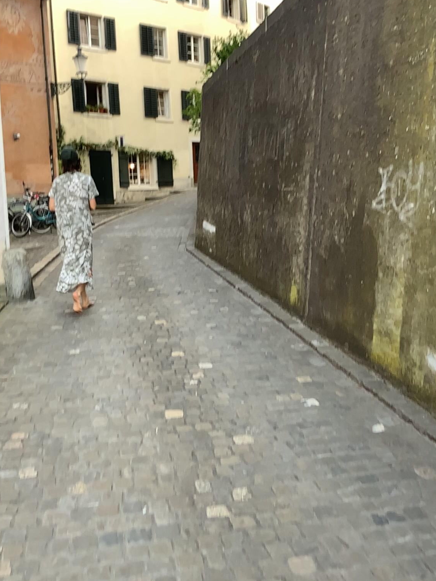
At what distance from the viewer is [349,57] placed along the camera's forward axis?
472 cm

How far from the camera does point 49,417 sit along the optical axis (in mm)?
3574

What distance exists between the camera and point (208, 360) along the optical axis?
4.65 metres

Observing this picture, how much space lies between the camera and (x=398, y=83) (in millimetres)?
3983

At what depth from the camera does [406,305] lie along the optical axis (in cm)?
384

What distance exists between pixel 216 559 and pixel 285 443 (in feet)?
3.35

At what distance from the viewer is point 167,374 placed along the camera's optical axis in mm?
4329

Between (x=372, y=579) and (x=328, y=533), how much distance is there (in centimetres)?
28

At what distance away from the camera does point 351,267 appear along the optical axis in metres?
4.64

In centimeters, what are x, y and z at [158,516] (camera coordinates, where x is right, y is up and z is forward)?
(-25, -94, 263)

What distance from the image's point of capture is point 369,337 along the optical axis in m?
4.36

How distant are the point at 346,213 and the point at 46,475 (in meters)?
2.94

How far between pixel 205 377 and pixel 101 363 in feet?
2.67

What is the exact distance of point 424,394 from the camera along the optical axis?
369 cm

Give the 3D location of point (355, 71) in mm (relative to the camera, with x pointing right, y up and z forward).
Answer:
(1040, 1657, 4614)

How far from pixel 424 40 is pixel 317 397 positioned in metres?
2.28

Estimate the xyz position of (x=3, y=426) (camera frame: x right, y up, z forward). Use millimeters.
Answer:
(-1196, -756, 3456)
